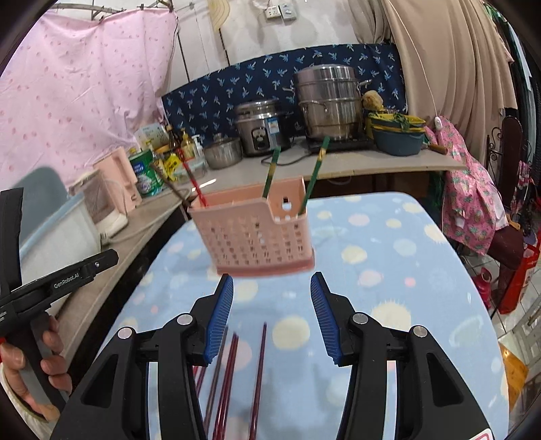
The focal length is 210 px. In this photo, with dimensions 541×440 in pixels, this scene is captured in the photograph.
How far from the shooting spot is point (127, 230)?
20.88 inches

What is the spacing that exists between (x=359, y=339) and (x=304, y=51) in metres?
1.242

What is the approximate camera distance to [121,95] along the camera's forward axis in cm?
71.3

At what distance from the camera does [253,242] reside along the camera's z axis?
0.329 m

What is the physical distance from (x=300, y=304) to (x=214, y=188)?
0.553 m

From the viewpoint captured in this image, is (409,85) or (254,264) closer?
(254,264)

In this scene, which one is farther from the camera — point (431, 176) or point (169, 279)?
point (431, 176)

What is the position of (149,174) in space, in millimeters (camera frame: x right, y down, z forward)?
(-535, -232, 788)

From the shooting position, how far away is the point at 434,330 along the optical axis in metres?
0.192

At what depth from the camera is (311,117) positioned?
2.478 feet

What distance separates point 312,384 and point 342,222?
1.109 feet

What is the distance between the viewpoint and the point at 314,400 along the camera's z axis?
0.175m

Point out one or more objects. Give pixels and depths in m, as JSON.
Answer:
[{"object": "blue dotted cloth", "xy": [389, 305], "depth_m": 0.252}, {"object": "pink slotted holder", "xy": [257, 234], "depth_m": 0.321}, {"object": "tabletop", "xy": [355, 162], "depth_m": 0.664}]

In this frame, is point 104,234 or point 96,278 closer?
point 96,278

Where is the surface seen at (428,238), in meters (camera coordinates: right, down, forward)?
(0.309, 0.022, 0.328)

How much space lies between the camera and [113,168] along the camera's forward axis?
0.579 m

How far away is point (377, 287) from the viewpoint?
0.929 feet

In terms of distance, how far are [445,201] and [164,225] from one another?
1123 mm
